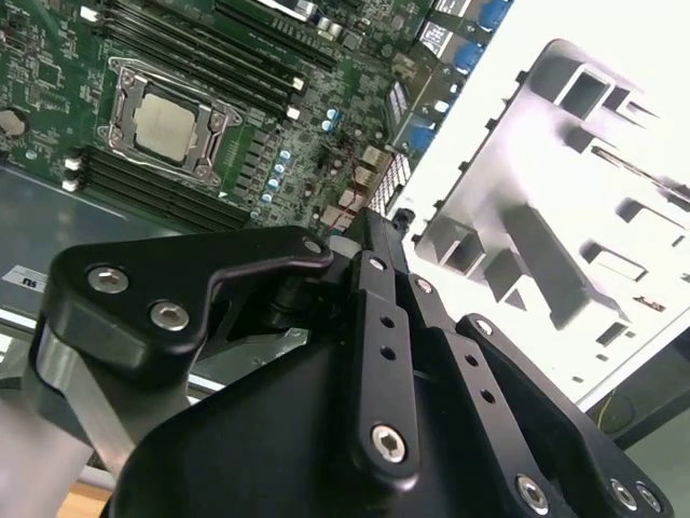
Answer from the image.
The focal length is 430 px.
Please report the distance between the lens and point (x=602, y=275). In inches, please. 16
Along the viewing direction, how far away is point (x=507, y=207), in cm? 37
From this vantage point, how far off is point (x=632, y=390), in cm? 168
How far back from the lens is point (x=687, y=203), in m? 0.35
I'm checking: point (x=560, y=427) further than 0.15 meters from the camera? No.
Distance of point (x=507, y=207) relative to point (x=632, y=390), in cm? 175
